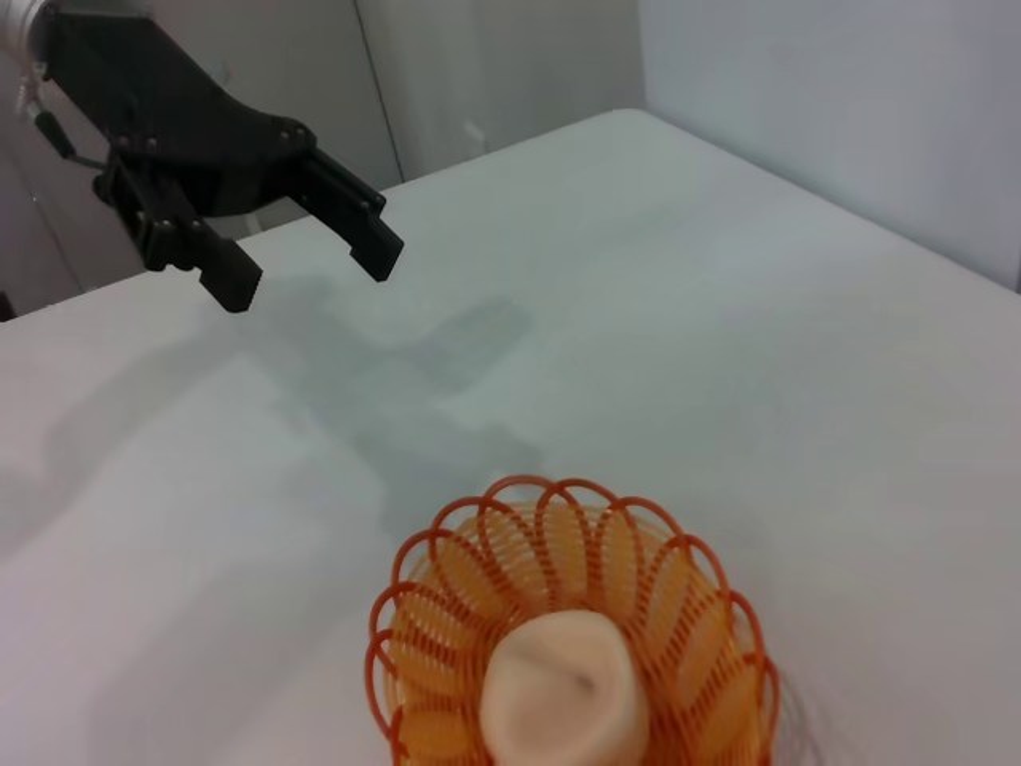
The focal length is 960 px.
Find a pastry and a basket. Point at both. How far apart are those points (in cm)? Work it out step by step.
Pastry: at (567, 688), depth ≈ 33.0 cm
Basket: at (696, 647), depth ≈ 35.3 cm
Gap in the image plane ≈ 4.9 cm
Depth gap = 35.3 - 33.0 = 2.3 cm
Distance = √(gap in the image plane² + depth gap²) = √(4.9² + 2.3²) = 5.4 cm
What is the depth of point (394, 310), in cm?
64.5
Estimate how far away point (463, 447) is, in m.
0.519
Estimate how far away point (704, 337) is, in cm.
57.0
